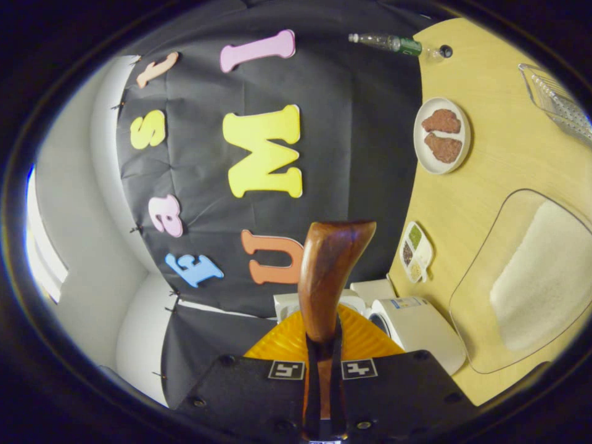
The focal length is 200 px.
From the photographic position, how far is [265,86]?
511 mm

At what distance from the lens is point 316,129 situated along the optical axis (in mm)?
573

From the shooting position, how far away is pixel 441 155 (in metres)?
0.358

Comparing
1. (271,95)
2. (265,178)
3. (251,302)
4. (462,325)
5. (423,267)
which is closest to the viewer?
(462,325)

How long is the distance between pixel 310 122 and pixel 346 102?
143 millimetres

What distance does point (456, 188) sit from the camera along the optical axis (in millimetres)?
334

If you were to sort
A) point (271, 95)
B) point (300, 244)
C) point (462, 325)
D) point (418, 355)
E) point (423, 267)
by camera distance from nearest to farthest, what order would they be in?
point (418, 355)
point (462, 325)
point (423, 267)
point (271, 95)
point (300, 244)

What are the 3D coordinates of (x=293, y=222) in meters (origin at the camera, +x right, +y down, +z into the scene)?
(-0.009, 0.001, 0.754)

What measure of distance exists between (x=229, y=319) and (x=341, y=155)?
40.80 inches

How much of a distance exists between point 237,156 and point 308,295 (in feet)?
2.309

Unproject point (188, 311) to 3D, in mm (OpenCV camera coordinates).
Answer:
(-689, 610, 969)

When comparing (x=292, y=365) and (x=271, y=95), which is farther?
(x=271, y=95)

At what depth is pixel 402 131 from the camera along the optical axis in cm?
51.3

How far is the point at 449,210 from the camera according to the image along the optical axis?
0.362 meters

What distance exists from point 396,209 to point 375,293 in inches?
15.09

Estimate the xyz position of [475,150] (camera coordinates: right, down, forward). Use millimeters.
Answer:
(350, -169, 242)

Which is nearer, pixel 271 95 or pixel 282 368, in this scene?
pixel 282 368

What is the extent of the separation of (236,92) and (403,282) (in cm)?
99.1

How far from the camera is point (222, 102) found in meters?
0.566

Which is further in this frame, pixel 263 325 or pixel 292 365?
pixel 263 325

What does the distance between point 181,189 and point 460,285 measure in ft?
3.451

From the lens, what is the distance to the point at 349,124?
1.773 ft

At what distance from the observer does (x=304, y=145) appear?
24.07 inches
